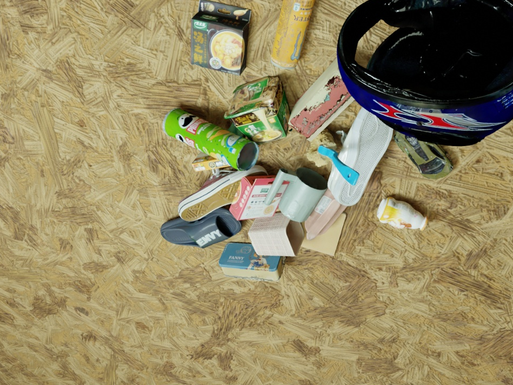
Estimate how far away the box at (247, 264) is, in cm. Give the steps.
Edge pixels: (219, 258), (283, 266)
Physical size across the line of sight ≈ 17.5 cm
Size in pixels = √((283 - 219)² + (266 - 258)²) = 64 px
Focal length ≈ 500 px
Depth = focal length · physical size / size in pixels = 500 · 17.5 / 64 = 136.7 cm
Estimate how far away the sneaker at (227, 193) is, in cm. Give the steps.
Edge pixels: (177, 212), (265, 170)
Physical size across the line of sight ≈ 24.0 cm
Size in pixels = √((265 - 177)² + (212 - 170)²) = 98 px
Depth = focal length · physical size / size in pixels = 500 · 24.0 / 98 = 122.4 cm
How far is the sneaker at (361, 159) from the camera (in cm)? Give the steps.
Edge pixels: (379, 119), (336, 201)
Physical size across the line of sight ≈ 19.9 cm
Size in pixels = √((379 - 336)² + (201 - 119)²) = 93 px
Depth = focal length · physical size / size in pixels = 500 · 19.9 / 93 = 107.0 cm
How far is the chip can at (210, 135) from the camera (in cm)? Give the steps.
Edge pixels: (165, 115), (256, 161)
Physical size across the line of sight ≈ 22.8 cm
Size in pixels = √((256 - 165)² + (161 - 115)²) = 102 px
Depth = focal length · physical size / size in pixels = 500 · 22.8 / 102 = 111.8 cm
